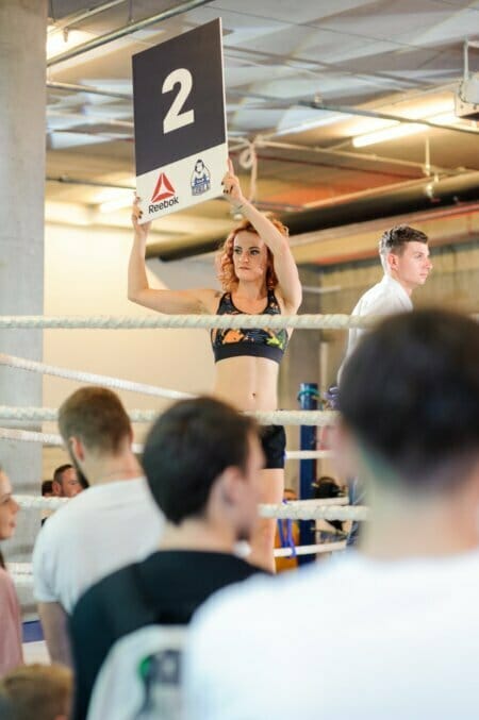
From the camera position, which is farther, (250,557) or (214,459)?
(250,557)

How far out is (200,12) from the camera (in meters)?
6.56

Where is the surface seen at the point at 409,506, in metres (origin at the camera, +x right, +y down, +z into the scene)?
(0.12, 0.10, 0.83)

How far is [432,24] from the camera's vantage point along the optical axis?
21.9 feet

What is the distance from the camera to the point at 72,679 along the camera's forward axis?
1477 millimetres

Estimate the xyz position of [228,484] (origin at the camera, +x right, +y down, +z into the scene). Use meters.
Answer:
(-0.01, 0.14, 1.29)

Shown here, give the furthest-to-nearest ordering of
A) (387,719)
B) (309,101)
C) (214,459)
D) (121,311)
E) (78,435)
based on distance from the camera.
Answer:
(121,311) > (309,101) > (78,435) > (214,459) > (387,719)

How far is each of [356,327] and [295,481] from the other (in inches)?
400

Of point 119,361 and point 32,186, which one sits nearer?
point 32,186

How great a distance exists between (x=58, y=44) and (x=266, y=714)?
667 centimetres

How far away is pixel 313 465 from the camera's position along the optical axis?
24.1ft

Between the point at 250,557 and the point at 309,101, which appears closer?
the point at 250,557

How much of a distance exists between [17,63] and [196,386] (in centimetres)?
714

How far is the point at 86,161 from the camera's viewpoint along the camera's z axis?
10.1 meters

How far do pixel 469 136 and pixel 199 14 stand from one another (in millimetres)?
3451

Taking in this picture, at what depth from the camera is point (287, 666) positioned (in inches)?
31.2

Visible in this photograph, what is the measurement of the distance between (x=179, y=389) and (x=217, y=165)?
29.0ft

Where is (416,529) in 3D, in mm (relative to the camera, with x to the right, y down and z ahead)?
(124, 119, 822)

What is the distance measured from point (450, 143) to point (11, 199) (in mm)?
5105

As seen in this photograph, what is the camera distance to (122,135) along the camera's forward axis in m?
9.15

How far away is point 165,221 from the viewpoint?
12.2m

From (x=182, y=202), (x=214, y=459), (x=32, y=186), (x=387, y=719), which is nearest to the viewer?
(x=387, y=719)

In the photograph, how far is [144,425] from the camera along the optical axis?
10672mm
